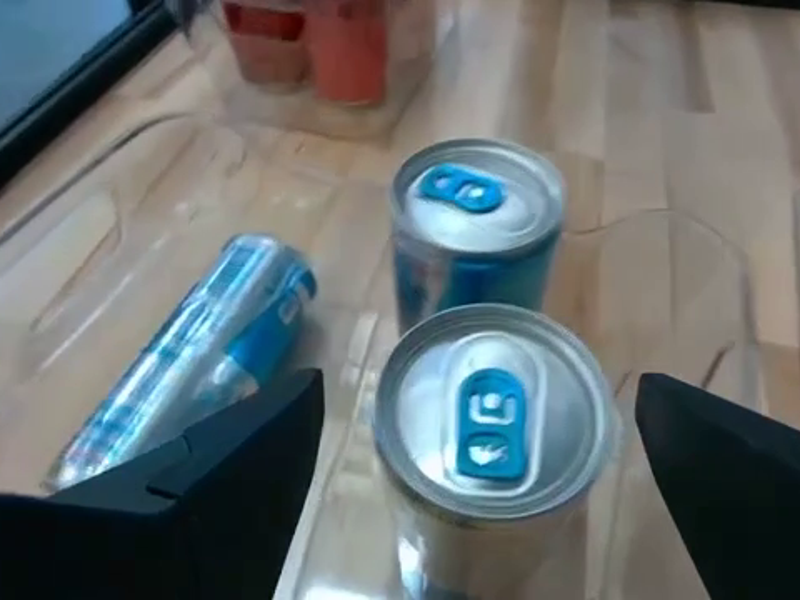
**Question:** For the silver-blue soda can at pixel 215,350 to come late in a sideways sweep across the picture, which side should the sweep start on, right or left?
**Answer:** Right

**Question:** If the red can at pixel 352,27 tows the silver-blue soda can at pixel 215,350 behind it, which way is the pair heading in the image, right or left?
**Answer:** Right

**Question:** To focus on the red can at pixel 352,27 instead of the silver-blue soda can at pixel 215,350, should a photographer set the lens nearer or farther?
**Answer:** Farther

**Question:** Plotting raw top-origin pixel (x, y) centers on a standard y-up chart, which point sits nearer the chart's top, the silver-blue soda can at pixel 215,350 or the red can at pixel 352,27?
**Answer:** The silver-blue soda can

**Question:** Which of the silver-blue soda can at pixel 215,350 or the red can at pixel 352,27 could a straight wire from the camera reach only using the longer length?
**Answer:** The red can

